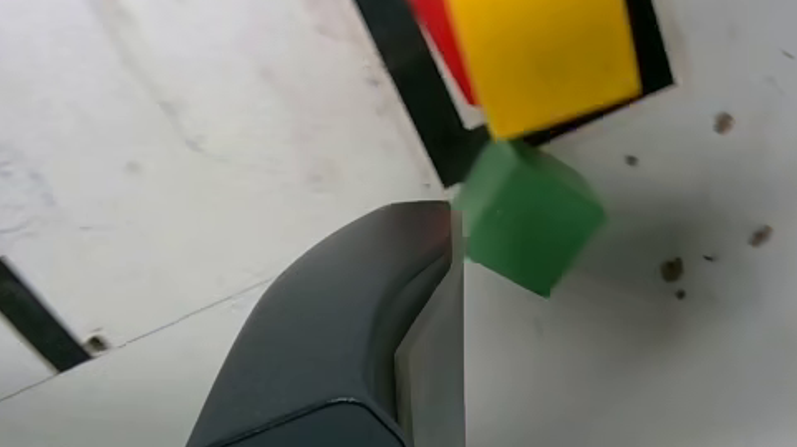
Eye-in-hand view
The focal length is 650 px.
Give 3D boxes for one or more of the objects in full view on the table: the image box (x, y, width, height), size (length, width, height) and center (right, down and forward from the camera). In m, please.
- green cube: [456, 142, 150, 154], [0.043, 0.043, 0.039], [0.045, -0.007, 0.241] m

